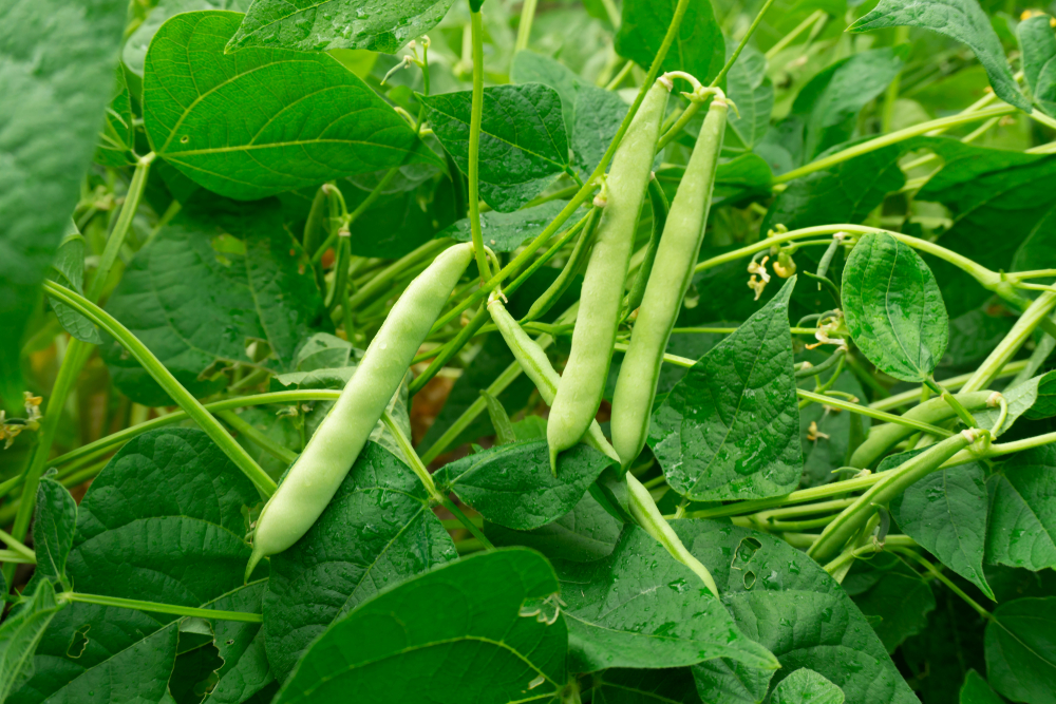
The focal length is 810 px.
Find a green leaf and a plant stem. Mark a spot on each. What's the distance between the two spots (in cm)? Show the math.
Green leaf: pixel (266, 124), depth ≈ 31.2 cm
Plant stem: pixel (475, 148), depth ≈ 24.3 cm
Offset in the image plane ≈ 8.9 cm
Depth offset = 31.2 − 24.3 = 6.9 cm
Total distance = √(offset in the image plane² + depth offset²) = √(8.9² + 6.9²) = 11.3 cm
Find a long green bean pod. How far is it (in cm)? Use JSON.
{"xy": [606, 277], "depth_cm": 22.6}
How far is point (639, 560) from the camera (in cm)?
23.8
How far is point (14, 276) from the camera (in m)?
0.17
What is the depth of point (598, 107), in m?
0.34
